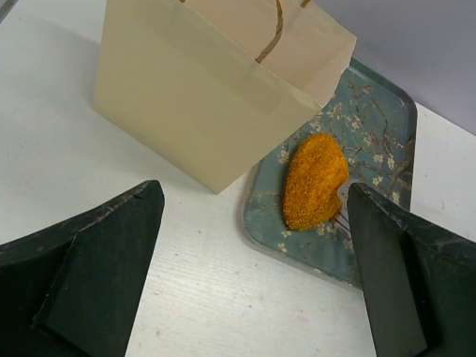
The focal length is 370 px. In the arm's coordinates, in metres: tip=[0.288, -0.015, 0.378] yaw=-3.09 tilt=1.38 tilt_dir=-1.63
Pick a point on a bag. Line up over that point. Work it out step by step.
Bag: at (200, 80)
Spot straight below the gripper: (118, 284)
Error right in the picture ≈ 0.015 m
Error up in the picture ≈ 0.164 m
Picture right, in the arm's axes = (cos(yaw), sin(yaw)) = (cos(-3.09), sin(-3.09)) = (-0.999, -0.052)
Picture up, in the arm's axes = (-sin(yaw), cos(yaw)) = (0.052, -0.999)
Move = error right × picture right + error up × picture up = 0.015 × (-0.999, -0.052) + 0.164 × (0.052, -0.999) = (-0.006, -0.165) m
Target = tip + move = (0.288, -0.015) + (-0.006, -0.165) = (0.282, -0.180) m
Length of the move = √((-0.006)² + (-0.165)²) = 0.165 m
Lined up to begin with (within 0.02 m)? 0.165 ≥ 0.02, so no
